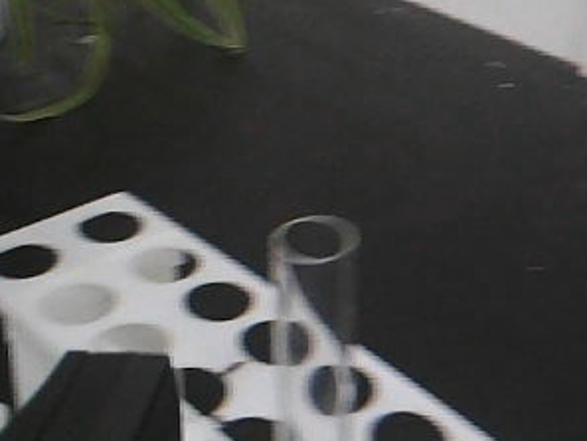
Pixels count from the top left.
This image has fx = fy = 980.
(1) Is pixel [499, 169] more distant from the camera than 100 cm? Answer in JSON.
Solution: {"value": false}
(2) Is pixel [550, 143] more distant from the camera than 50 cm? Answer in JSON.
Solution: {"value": true}
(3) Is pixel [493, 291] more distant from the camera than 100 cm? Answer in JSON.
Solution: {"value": false}
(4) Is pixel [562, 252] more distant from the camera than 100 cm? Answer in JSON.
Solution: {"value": false}
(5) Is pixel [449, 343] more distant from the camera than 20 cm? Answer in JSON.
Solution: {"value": true}
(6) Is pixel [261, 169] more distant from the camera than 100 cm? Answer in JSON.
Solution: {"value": false}
